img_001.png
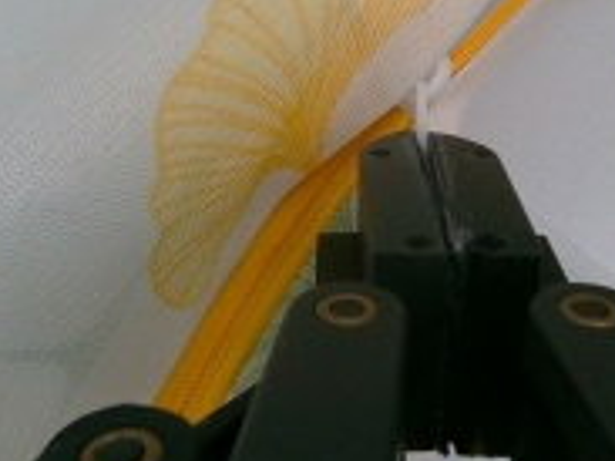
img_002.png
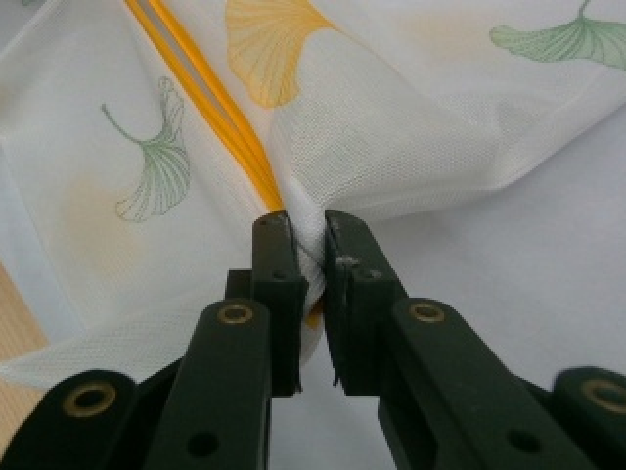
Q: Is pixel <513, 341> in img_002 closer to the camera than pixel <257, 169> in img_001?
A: No
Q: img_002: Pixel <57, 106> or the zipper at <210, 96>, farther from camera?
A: Pixel <57, 106>
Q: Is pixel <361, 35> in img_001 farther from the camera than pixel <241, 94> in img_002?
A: No
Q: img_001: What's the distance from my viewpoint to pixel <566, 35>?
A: 16.7 centimeters
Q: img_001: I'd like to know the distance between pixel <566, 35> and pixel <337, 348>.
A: 12.7 centimeters
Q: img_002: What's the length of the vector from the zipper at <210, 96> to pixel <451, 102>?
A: 9.3 centimeters
